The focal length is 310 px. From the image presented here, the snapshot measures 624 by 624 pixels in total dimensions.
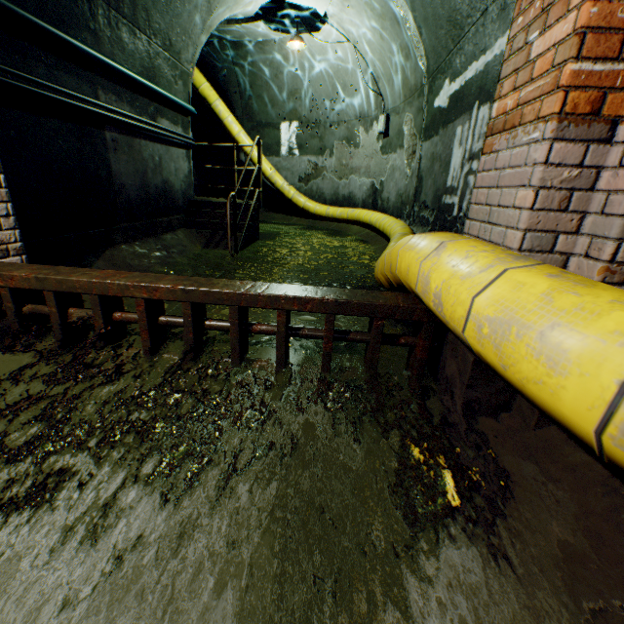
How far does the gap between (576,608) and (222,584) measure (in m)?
1.14

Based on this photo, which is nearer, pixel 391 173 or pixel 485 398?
pixel 485 398

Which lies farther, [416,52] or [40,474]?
[416,52]

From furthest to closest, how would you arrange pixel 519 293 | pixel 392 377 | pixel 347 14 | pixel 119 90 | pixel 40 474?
pixel 347 14 → pixel 119 90 → pixel 392 377 → pixel 40 474 → pixel 519 293

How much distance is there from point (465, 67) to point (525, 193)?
145 inches

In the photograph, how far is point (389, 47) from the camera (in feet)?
21.0

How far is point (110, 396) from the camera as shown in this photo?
2.05m

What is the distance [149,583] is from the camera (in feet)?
3.66

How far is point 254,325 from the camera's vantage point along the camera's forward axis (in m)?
2.06

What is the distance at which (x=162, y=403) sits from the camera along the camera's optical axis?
2.02 meters

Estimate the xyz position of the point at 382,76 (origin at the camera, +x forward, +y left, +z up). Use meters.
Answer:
(7.24, -1.64, 5.47)

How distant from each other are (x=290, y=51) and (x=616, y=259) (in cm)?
973

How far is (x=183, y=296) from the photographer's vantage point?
1.93m

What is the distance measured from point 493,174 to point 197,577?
92.1 inches

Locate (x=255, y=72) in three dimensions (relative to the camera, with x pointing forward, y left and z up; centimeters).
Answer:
(902, 162, 692)

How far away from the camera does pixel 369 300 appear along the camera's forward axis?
1869 mm

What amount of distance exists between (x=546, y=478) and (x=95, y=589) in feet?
5.85

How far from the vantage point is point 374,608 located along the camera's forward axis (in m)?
0.98

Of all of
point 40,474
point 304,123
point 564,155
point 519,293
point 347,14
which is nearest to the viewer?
point 519,293

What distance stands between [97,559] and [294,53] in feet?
34.4

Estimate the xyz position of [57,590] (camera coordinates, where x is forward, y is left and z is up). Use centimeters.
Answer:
(109, 89, -97)

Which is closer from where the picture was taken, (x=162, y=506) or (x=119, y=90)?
(x=162, y=506)

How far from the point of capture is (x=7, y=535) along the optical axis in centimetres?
123
